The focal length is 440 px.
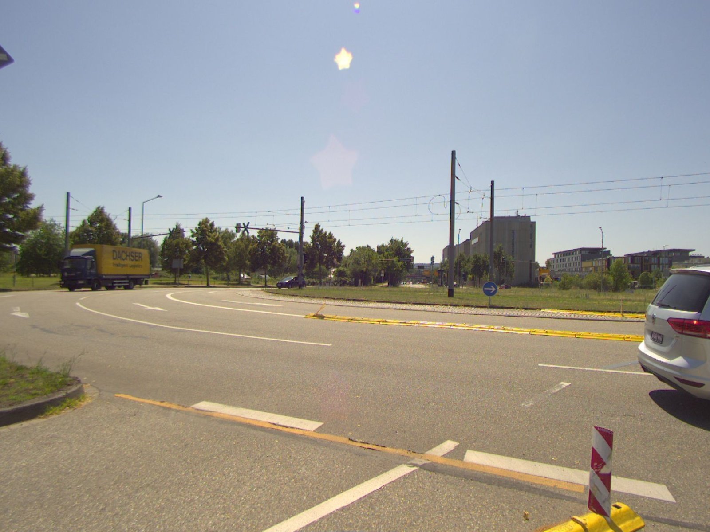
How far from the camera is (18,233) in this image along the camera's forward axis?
34.7 m

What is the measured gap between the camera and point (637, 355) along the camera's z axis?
4.69 metres

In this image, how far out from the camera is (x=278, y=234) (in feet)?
228

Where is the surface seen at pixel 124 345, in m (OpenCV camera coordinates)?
(-4.32, 1.44, 8.15)

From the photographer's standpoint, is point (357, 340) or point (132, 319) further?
point (132, 319)

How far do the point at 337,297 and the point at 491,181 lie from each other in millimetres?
19444

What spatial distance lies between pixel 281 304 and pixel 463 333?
9.01 m

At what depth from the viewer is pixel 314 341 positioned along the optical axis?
8581 mm

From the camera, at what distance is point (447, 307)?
1653cm

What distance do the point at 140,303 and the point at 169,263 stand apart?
51.3 meters

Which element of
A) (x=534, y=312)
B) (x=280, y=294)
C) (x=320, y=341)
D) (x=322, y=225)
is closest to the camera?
(x=320, y=341)

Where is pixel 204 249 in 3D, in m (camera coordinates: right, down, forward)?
(-20.75, -2.19, 59.88)

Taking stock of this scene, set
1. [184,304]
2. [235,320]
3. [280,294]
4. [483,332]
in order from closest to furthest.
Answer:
[483,332] < [235,320] < [184,304] < [280,294]

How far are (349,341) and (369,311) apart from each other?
612 cm

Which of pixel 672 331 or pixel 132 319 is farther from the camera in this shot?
pixel 132 319

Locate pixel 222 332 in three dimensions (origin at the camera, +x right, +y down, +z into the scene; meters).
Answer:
(-3.01, 1.44, 9.87)

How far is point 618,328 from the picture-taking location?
481 centimetres

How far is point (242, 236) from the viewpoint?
75822mm

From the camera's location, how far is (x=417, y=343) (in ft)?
27.8

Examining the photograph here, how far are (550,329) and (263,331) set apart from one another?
6.89m

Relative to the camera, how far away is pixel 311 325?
1129 cm

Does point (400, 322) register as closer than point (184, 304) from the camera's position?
Yes

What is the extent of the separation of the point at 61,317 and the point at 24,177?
28.6 m
